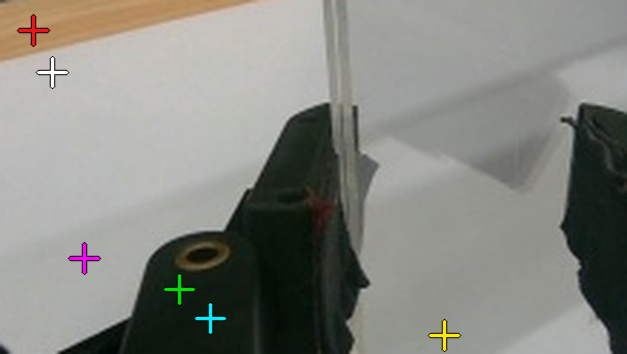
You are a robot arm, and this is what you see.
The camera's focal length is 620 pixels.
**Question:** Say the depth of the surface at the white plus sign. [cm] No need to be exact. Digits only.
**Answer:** 32

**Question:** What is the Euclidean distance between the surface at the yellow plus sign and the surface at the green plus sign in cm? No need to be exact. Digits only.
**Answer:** 17

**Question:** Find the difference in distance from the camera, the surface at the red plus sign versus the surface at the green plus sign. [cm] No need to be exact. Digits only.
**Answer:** 30

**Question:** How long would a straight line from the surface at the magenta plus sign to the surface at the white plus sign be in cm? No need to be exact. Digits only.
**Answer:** 12

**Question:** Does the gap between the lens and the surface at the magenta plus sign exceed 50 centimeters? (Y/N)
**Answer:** N

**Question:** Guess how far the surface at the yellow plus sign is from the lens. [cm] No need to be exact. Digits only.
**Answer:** 22

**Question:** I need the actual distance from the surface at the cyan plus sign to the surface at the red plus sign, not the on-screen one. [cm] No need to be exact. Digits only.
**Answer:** 36

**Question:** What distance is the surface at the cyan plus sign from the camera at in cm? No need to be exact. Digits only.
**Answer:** 6

